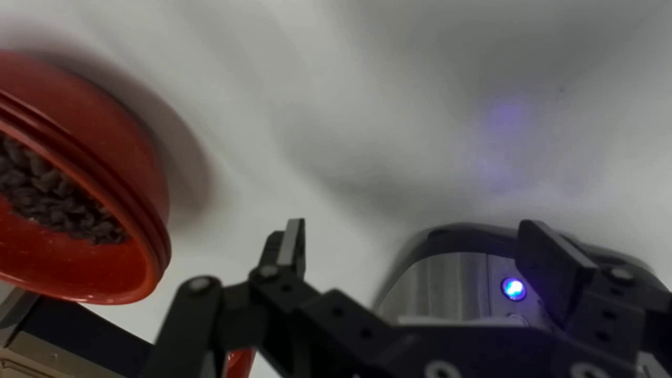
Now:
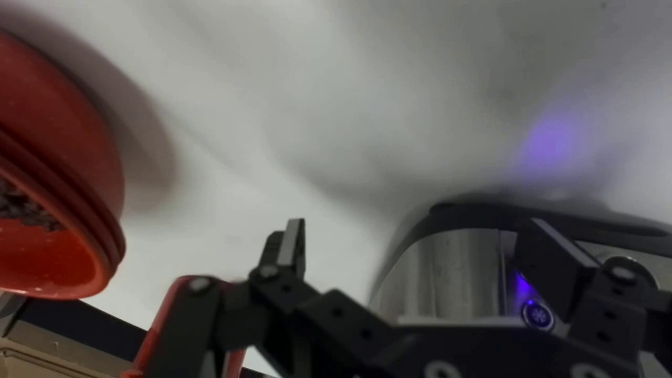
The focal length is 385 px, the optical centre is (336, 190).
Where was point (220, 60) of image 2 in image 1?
[265, 111]
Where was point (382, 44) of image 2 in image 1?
[396, 106]
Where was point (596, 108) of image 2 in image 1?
[561, 160]
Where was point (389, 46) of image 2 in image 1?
[402, 108]
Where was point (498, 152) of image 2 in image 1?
[486, 190]
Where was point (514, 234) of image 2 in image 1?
[502, 258]
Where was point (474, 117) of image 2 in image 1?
[466, 163]
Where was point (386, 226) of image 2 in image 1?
[391, 248]
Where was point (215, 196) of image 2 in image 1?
[242, 218]
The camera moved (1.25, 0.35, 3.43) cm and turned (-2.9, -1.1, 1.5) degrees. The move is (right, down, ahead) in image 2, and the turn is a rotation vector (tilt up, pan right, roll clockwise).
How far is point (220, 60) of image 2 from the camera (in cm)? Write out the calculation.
Match in image 1: (265, 111)
Lens distortion: small
Corrected for the turn = (265, 111) rotated by (2.9, 1.1, -1.5) degrees = (270, 93)
Shift in x = 270 - 220 = 50 px
Pixels from centre = 270 - 336 = -66 px
Depth = (focal length · move right - pixels from centre · move ahead) / shift = (385 · 1.25 - (-66) · 3.43) / 50 = (481.25 - (-226.38)) / 50 = 707.63 / 50 = 14.2 cm
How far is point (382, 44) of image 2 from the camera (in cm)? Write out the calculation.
Match in image 1: (396, 106)
Lens distortion: small
Corrected for the turn = (396, 106) rotated by (2.9, 1.1, -1.5) degrees = (402, 83)
Shift in y = 83 - 44 = 39 px
Pixels from centre = 83 - 190 = -107 px
Depth = (focal length · move down - pixels from centre · move ahead) / shift = (385 · 0.35 - (-107) · 3.43) / 39 = (134.75 - (-367.01)) / 39 = 501.76 / 39 = 12.9 cm
